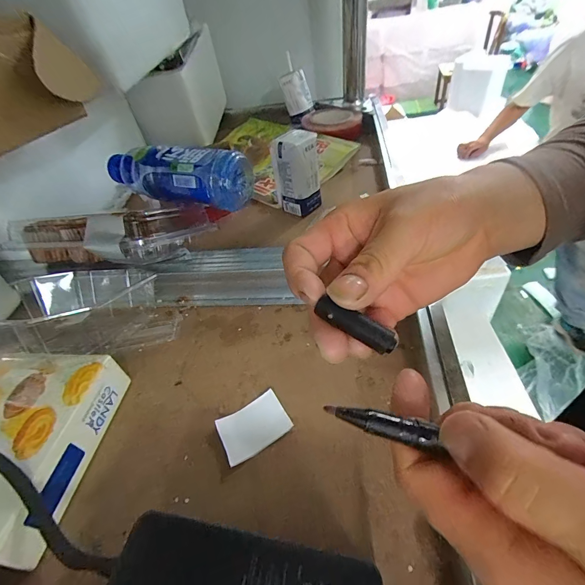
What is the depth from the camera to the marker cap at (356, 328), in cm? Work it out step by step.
Edge pixels: (316, 302), (395, 347)
Actual size across the view ≈ 4.3 cm
Apparent size = sqrt((395 - 316)^2 + (347 - 302)^2) = 91 px
Focal length ≈ 330 px
Depth = focal length * actual size / apparent size = 330 * 4.3 / 91 = 15.6 cm
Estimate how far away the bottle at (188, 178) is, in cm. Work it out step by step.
Edge pixels: (106, 163), (253, 184)
Actual size across the view ≈ 19.5 cm
Apparent size = sqrt((253 - 106)^2 + (184 - 163)^2) = 148 px
Depth = focal length * actual size / apparent size = 330 * 19.5 / 148 = 43.5 cm
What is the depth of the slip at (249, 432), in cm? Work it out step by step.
Edge pixels: (222, 445), (284, 408)
Actual size across the view ≈ 5.6 cm
Apparent size = sqrt((284 - 222)^2 + (445 - 408)^2) = 72 px
Depth = focal length * actual size / apparent size = 330 * 5.6 / 72 = 25.7 cm
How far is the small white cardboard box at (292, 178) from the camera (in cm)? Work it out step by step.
Edge pixels: (292, 129), (299, 217)
Actual size across the view ≈ 12.1 cm
Apparent size = sqrt((299 - 292)^2 + (217 - 129)^2) = 88 px
Depth = focal length * actual size / apparent size = 330 * 12.1 / 88 = 45.4 cm
